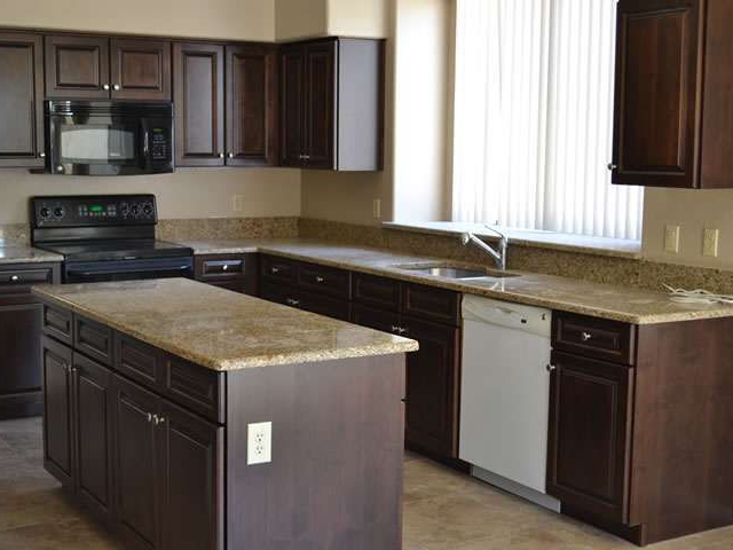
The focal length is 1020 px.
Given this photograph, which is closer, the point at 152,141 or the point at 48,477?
the point at 48,477

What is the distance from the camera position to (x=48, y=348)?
416cm

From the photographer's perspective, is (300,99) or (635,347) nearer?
(635,347)

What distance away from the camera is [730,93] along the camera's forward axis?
3.78 meters

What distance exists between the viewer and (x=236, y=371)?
286cm

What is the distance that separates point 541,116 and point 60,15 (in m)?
2.71

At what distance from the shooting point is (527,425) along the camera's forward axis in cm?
417

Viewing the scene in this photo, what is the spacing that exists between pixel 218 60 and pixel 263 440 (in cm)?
377

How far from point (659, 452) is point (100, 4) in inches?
156

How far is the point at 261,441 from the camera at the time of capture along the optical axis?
2913 mm

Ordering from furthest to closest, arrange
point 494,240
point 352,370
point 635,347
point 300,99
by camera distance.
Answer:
1. point 300,99
2. point 494,240
3. point 635,347
4. point 352,370

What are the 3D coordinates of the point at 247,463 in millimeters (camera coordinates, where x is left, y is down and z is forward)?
(338, 538, 2900)

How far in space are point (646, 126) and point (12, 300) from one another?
336 cm

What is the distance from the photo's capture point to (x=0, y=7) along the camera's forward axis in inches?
215

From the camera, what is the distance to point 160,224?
254 inches

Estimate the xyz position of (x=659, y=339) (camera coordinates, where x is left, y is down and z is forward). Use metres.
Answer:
(-1.07, 0.24, 3.71)

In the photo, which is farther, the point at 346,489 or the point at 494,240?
the point at 494,240

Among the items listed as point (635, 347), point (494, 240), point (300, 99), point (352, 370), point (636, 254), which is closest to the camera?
point (352, 370)

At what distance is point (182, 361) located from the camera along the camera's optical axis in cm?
308

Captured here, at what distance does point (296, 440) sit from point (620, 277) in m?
2.02

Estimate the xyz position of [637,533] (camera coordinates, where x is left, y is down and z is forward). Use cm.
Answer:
(-102, 97, 383)

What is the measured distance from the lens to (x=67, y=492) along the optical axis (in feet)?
13.9

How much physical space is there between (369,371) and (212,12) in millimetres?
3702
